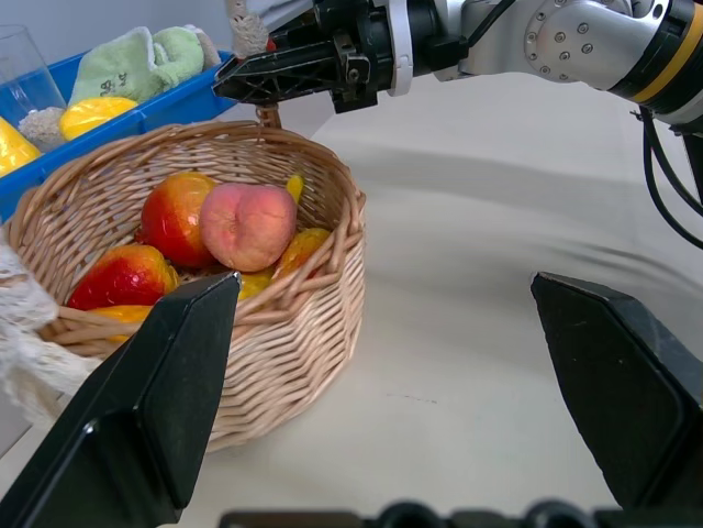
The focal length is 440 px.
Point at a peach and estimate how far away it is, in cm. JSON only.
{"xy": [247, 220], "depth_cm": 26.4}
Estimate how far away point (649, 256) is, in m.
0.332
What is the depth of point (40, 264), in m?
0.258
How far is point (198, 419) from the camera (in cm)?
7.6
